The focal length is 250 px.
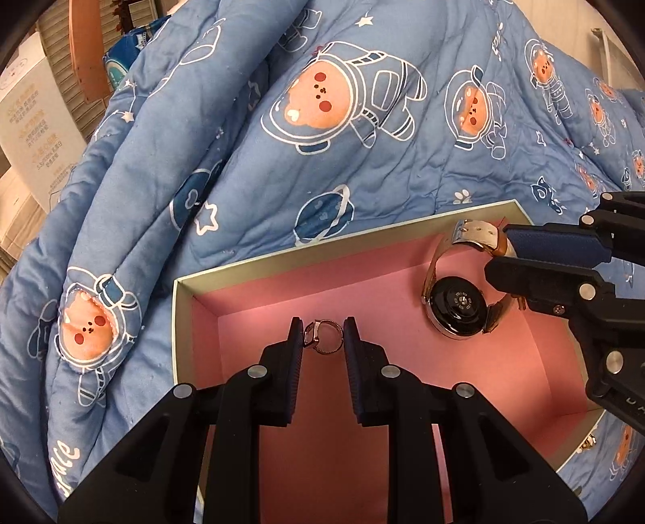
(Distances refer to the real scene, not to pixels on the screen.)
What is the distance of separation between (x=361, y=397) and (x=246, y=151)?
5.52 inches

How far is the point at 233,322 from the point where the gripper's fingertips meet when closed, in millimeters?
53

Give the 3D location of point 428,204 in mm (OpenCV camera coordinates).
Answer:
(85, -44, 182)

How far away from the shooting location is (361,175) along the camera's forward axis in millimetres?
170

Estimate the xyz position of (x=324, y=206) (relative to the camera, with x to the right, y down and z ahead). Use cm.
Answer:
(0.2, -3.8, 17.2)

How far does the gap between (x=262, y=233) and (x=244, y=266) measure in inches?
2.31

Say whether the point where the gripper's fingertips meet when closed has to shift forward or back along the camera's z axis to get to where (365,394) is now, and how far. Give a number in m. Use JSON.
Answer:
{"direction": "back", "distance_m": 0.059}

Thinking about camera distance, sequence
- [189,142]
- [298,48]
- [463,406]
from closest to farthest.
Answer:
[463,406], [189,142], [298,48]

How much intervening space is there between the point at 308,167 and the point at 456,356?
0.474 feet

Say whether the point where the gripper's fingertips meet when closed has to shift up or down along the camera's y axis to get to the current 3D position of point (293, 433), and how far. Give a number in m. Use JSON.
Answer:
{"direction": "down", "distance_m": 0.054}

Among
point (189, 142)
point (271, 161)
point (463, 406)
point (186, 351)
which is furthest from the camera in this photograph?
point (271, 161)

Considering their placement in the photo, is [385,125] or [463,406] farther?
[385,125]

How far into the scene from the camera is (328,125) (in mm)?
130

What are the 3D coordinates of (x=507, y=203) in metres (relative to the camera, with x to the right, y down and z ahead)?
(0.115, -0.035, 0.119)

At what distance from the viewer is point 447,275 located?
0.148 m

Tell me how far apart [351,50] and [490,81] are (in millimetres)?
153

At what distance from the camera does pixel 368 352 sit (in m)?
0.092

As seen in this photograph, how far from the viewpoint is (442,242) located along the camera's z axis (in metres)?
0.109

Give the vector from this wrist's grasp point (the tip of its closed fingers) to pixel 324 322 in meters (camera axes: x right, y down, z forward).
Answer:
(0.002, 0.000, 0.005)

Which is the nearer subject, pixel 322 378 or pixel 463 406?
pixel 463 406

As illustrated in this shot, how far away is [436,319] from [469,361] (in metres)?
0.035

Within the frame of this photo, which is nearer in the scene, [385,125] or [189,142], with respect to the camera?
[189,142]

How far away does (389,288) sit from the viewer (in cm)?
14.6

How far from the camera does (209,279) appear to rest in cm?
10.7

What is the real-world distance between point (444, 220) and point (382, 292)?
0.056 m

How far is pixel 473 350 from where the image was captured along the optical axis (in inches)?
4.77

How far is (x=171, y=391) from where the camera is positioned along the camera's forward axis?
0.061 meters
